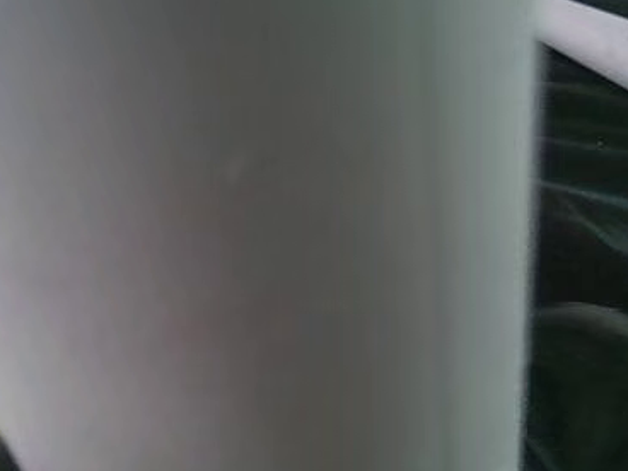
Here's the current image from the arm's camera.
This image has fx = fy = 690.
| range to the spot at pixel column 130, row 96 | 43 millimeters. |
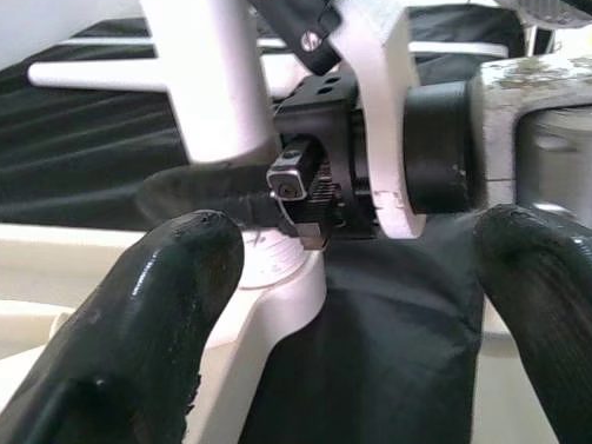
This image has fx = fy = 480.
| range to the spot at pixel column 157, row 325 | 66 millimeters. |
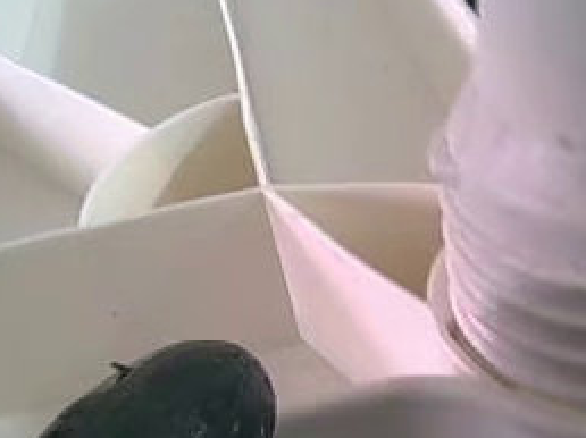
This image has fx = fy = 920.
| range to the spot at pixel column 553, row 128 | 87 millimeters. |
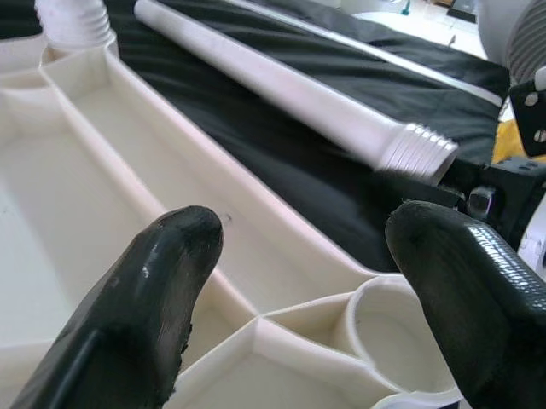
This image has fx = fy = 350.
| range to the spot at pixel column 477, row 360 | 65 millimeters. |
